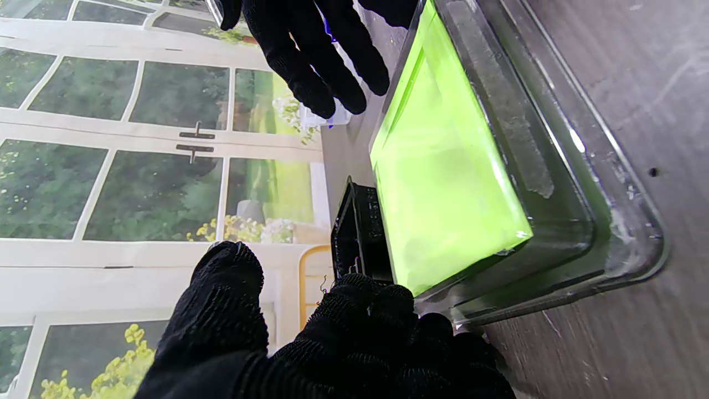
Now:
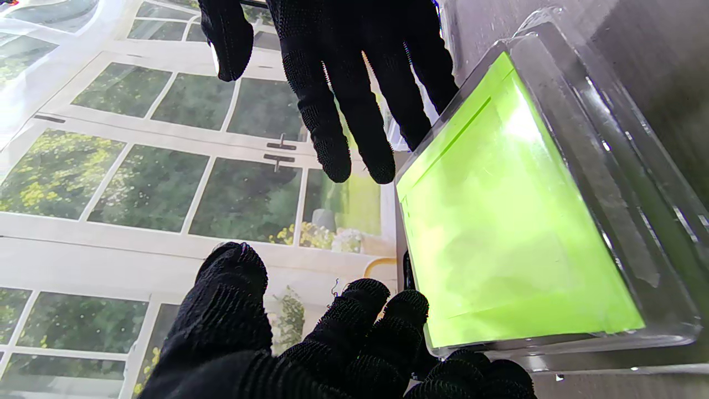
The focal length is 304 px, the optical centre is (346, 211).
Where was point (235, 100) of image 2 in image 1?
[139, 86]
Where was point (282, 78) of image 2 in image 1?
[195, 63]
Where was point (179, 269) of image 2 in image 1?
[73, 283]
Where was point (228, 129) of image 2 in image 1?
[131, 119]
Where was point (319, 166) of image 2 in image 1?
[242, 155]
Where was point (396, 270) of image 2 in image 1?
[331, 257]
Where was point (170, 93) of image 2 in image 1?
[54, 79]
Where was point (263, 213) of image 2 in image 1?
[179, 209]
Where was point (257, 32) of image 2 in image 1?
[164, 12]
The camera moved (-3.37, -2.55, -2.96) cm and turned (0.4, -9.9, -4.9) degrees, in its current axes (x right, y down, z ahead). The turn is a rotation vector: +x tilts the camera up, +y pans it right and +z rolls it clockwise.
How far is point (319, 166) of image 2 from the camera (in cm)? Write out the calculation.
Same point in image 1: (242, 155)
Lens distortion: small
With the camera's turn undone = (242, 155) rotated by (-0.4, 9.9, 4.9) degrees = (303, 153)
Shift in x = 303 - 319 = -16 px
Pixels from centre = 303 - 346 = -43 px
Depth = (focal length * move right - pixels from centre * move ahead) / shift = (304 * (-3.37) - (-43) * (-2.96)) / (-16) = (-1024.48 - 127.28) / (-16) = -1151.76 / (-16) = 72.0 cm
